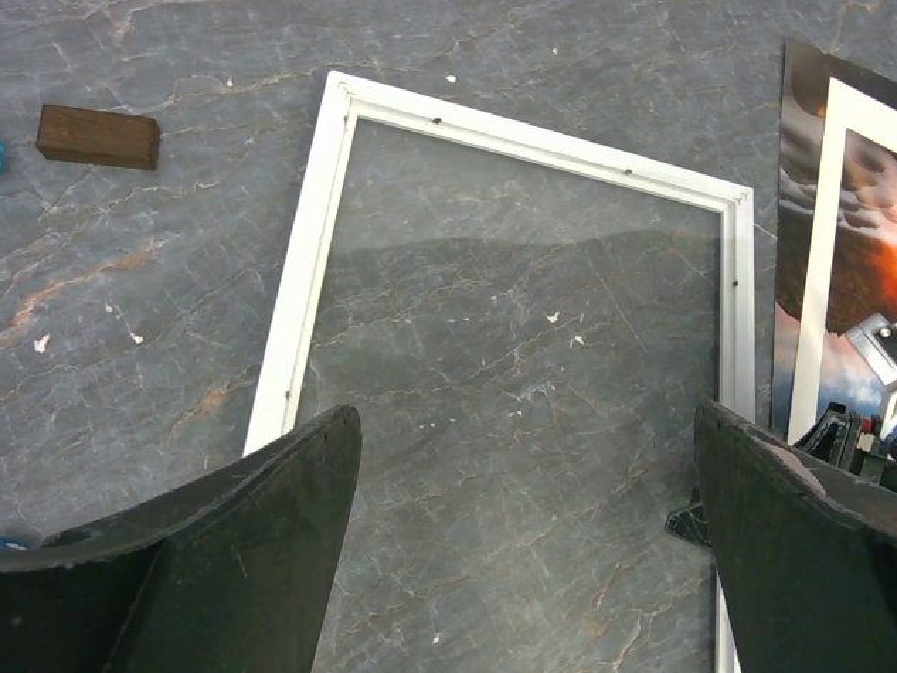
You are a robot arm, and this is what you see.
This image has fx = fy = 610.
The side-to-side move that centers the gripper on the small brown block is 26.6 cm left.
The axial distance from the jaws to the small brown block is 25.1 cm.
